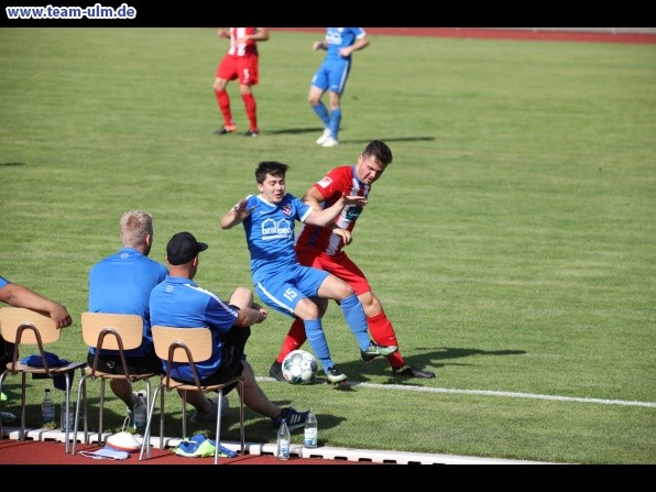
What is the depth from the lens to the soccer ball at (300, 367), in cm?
2087.5
